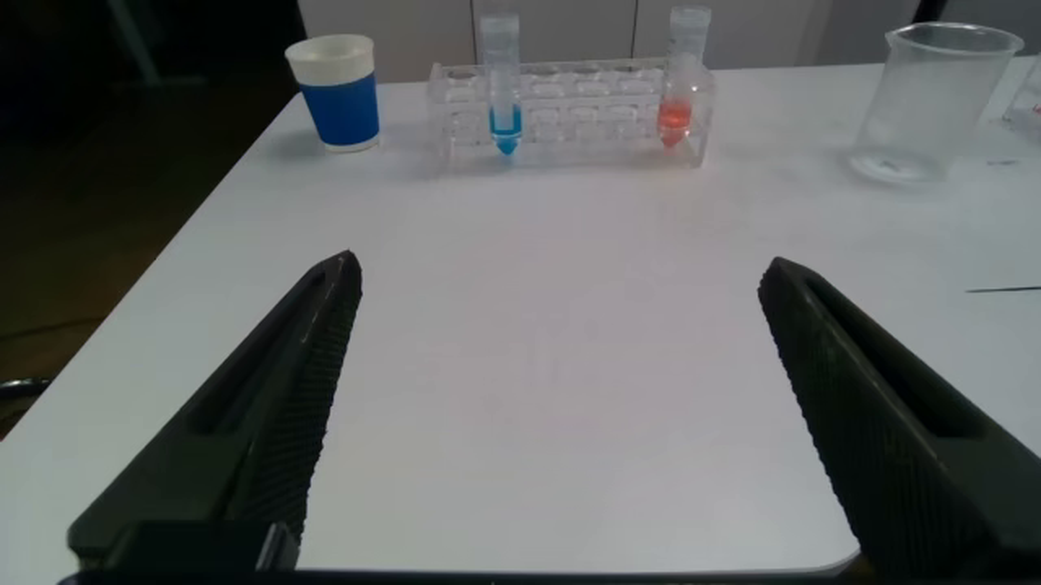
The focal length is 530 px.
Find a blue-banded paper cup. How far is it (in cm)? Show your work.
Location: (345, 114)
Edges: (328, 37), (336, 150)
Size in pixels = √((336 − 328)² + (150 − 37)²) = 113 px
Actual size ≈ 10.5 cm
Depth = focal length × actual size / size in pixels = 530 × 10.5 / 113 = 49.2 cm
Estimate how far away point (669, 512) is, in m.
0.230
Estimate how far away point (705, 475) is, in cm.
24.3
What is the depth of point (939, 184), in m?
0.425
